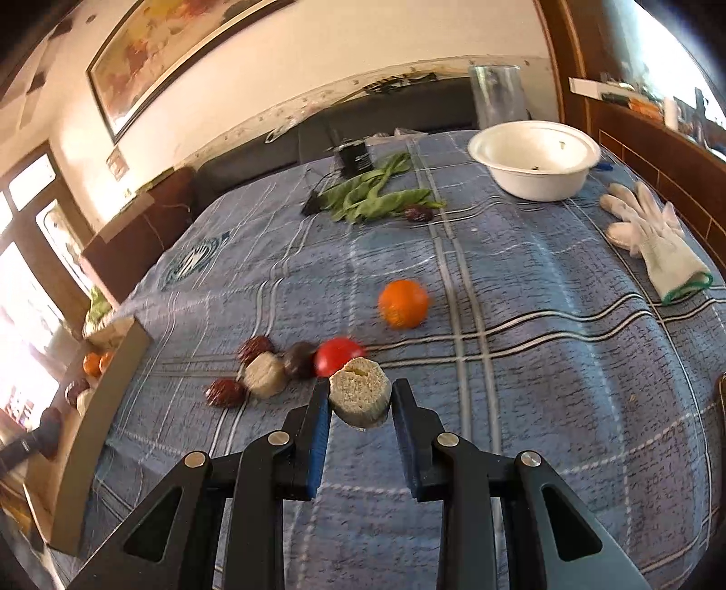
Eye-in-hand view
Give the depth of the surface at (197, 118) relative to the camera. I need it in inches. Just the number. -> 49.6
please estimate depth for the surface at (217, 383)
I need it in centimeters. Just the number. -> 17.4
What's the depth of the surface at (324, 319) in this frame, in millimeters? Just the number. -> 204
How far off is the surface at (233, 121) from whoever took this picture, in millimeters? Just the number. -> 1280
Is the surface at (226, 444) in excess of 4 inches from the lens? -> yes
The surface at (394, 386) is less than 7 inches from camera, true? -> yes
